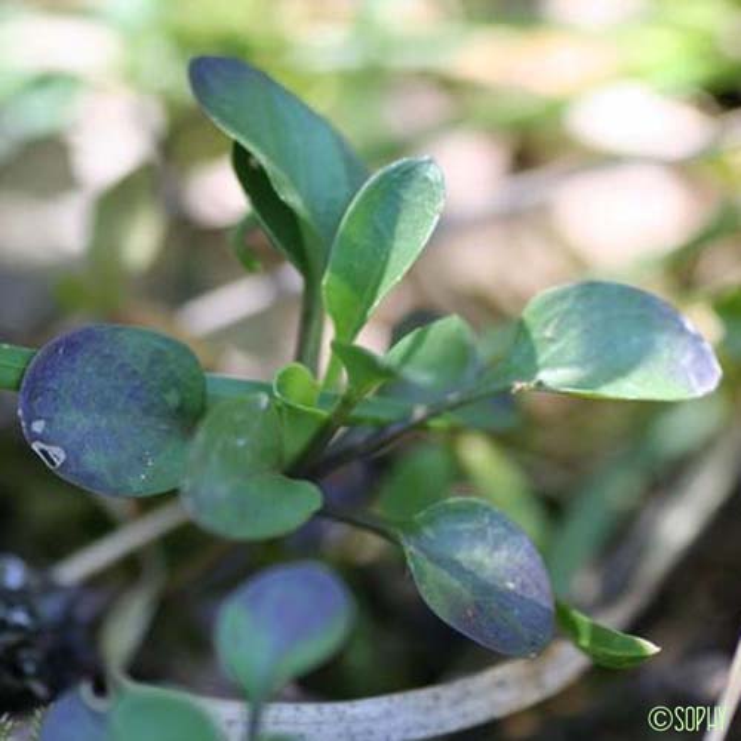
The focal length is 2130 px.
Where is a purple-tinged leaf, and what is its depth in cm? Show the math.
Position in the image: (113, 408)
Endpoints: (21, 390), (194, 424)
Size in pixels = sqrt((194 - 21)**2 + (424 - 390)**2) = 176 px
Physical size ~ 1.3 cm
Distance from the camera = focal length * physical size / size in pixels = 2130 * 1.3 / 176 = 15.7 cm
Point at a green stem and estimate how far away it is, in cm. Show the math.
Position in the image: (400, 429)
Endpoints: (310, 472), (509, 384)
Size in pixels = sqrt((509 - 310)**2 + (472 - 384)**2) = 218 px
Physical size ~ 1.7 cm
Distance from the camera = focal length * physical size / size in pixels = 2130 * 1.7 / 218 = 16.6 cm
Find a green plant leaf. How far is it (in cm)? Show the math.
Position in the image: (609, 347)
Endpoints: (517, 335), (716, 362)
Size in pixels = sqrt((716 - 517)**2 + (362 - 335)**2) = 201 px
Physical size ~ 1.5 cm
Distance from the camera = focal length * physical size / size in pixels = 2130 * 1.5 / 201 = 15.9 cm
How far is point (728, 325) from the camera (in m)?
0.210
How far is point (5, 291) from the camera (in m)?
0.242
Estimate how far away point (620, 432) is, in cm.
22.8
